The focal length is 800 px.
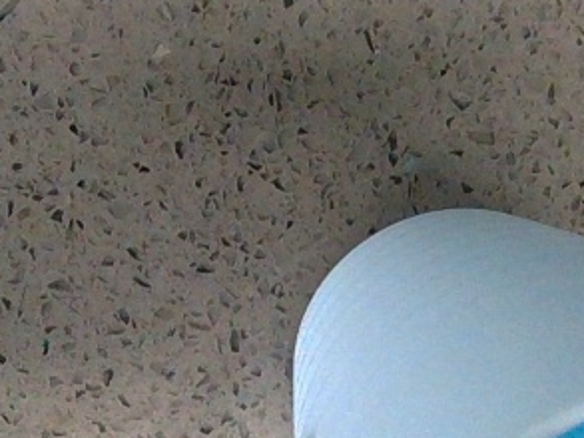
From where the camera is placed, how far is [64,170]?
5.91 inches

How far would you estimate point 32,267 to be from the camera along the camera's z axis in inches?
5.85

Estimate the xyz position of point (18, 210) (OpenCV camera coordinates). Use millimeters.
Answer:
(-52, -2, 149)

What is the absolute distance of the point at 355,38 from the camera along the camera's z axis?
159 mm

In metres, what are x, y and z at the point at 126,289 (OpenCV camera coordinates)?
(-0.032, 0.014, 0.151)

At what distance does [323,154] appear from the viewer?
15.7 centimetres

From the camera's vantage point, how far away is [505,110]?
0.537 ft

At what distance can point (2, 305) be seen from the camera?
147mm

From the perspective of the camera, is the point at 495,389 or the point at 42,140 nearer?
the point at 495,389

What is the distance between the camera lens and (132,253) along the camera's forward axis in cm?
15.1

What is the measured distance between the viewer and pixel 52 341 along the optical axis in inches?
5.85

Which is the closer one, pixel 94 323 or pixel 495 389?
pixel 495 389

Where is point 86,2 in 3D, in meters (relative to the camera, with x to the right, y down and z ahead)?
(-0.039, -0.040, 0.152)

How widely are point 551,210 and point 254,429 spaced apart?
7.4cm

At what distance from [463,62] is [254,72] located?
0.134 feet

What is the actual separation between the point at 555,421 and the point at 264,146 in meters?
0.101

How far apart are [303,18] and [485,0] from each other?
0.117 feet

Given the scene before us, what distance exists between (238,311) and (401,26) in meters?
0.063

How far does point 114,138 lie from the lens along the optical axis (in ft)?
0.498

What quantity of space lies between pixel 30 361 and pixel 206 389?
3.4 centimetres
